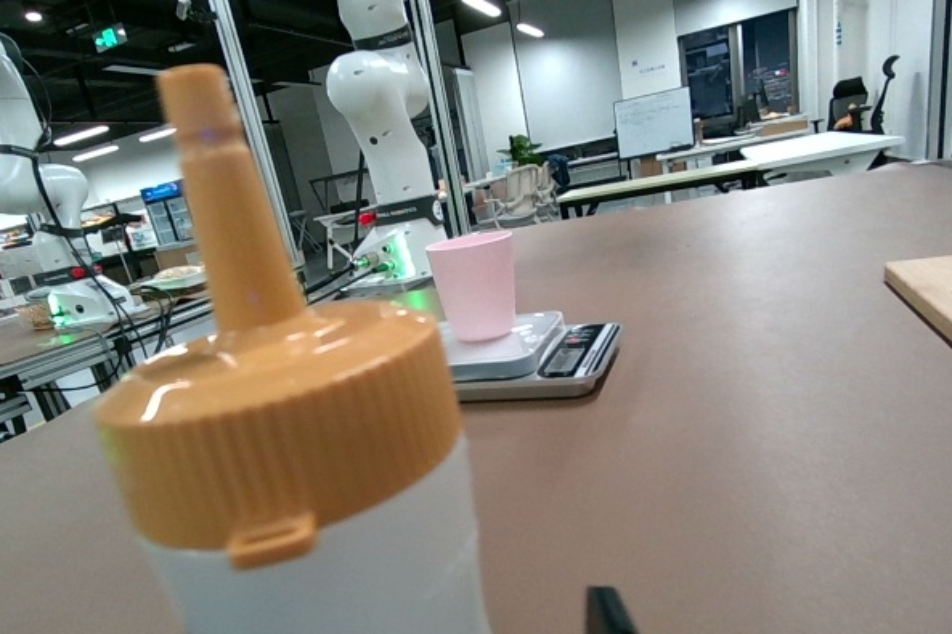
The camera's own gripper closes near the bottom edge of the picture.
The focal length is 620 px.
Prompt: How far away from the fingertips is the orange cap? Give it in centimeters. Leave out the unit.
Response: 10.6

Prompt: Where's the pink cup relative to you, gripper frame, all three ways? Give it in centimeters. Leave out the unit. Positive means right and down and forward.
Response: (1.5, -10.9, 35.8)

